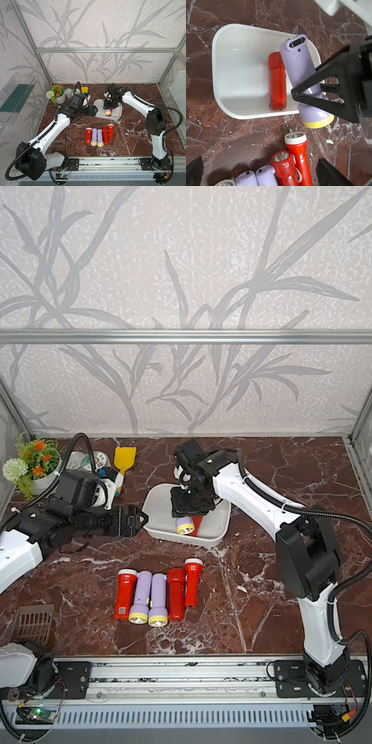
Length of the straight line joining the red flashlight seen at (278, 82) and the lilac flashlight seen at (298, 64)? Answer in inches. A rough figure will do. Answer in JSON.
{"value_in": 5}
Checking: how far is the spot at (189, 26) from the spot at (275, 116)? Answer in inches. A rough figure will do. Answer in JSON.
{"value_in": 10}
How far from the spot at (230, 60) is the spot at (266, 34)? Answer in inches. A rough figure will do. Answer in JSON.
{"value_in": 4}
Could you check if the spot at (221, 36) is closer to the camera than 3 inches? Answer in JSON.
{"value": false}
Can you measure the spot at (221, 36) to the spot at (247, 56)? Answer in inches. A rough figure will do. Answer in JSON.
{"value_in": 4}
